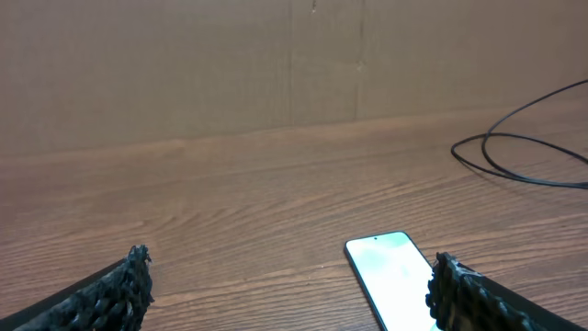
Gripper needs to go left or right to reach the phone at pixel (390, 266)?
Right, that's it.
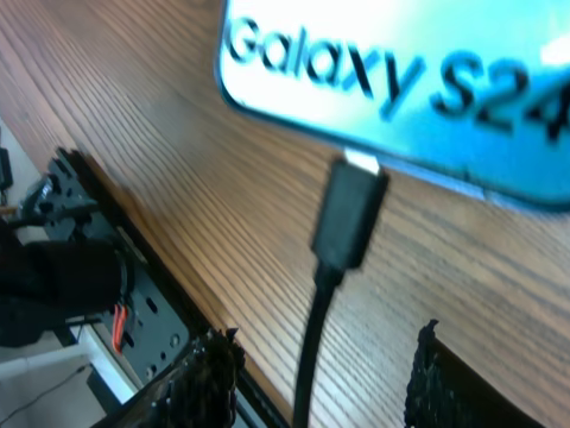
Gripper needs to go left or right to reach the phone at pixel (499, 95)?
Right, that's it.
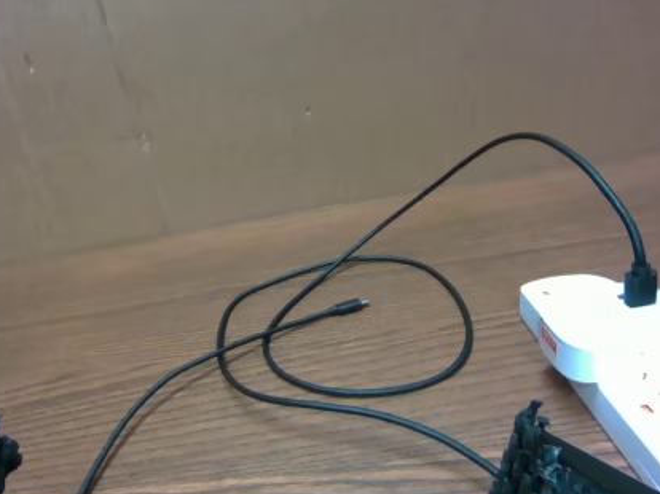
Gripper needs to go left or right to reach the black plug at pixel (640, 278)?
Right, that's it.
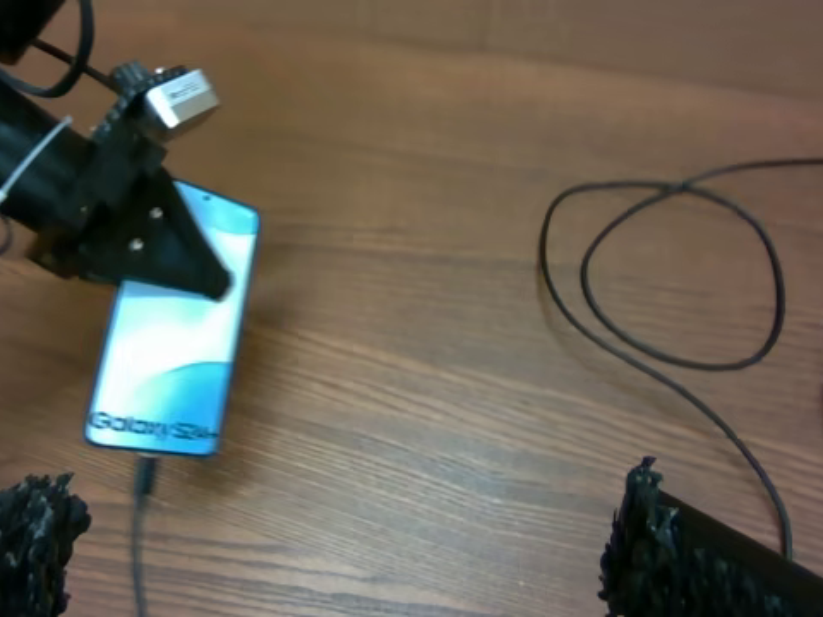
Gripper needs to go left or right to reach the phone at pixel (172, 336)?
Left, that's it.
